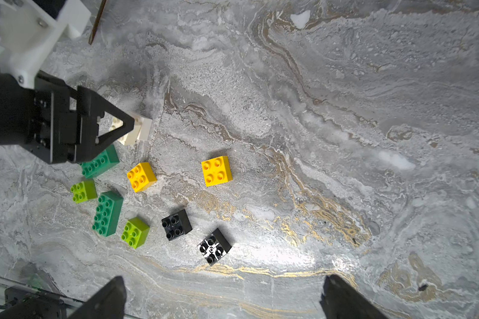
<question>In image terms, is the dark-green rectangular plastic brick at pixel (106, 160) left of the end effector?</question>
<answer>yes</answer>
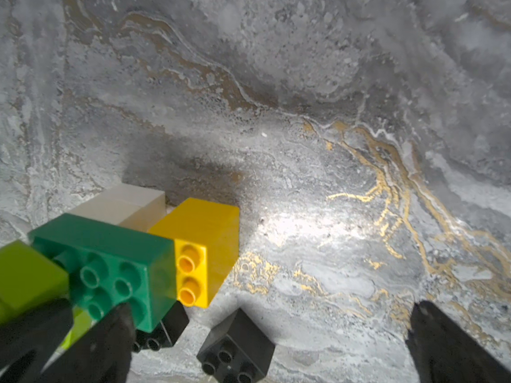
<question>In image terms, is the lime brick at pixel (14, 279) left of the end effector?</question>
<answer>yes</answer>
